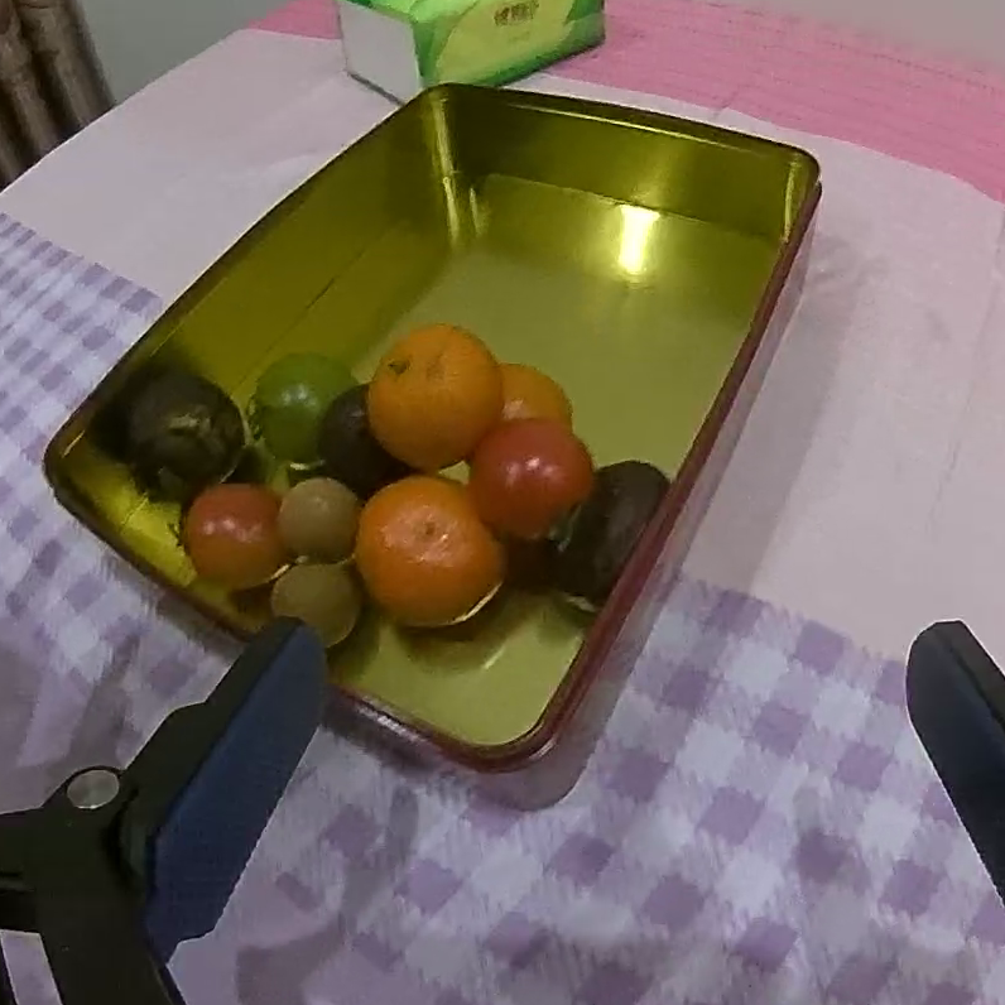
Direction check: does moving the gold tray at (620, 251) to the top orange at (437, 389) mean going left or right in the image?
left
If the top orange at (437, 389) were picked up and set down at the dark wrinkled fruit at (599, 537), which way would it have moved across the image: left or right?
right
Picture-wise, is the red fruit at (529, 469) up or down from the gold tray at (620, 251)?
down
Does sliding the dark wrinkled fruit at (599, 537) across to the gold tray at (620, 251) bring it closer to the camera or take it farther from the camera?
farther
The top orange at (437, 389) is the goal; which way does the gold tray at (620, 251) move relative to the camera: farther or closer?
closer
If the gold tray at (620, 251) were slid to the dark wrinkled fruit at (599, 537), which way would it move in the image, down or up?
down
